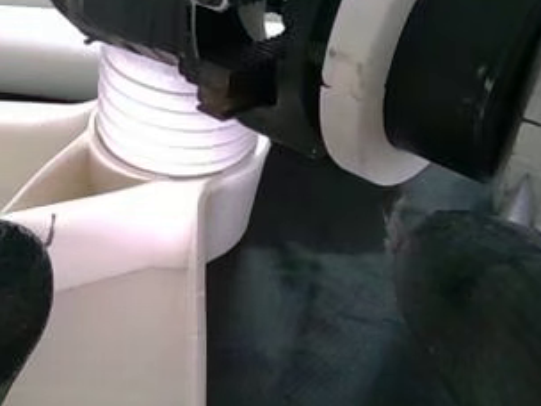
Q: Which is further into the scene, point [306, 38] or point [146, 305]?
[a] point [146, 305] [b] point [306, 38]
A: a
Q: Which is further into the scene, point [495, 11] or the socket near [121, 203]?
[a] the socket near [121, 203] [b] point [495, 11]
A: a
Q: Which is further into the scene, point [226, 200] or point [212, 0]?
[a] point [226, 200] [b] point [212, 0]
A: a
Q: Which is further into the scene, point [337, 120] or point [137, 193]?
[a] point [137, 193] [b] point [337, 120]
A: a
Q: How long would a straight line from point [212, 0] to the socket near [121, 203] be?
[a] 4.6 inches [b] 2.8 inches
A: b
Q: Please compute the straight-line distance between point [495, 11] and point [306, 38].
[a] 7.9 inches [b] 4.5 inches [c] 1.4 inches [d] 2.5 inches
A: c
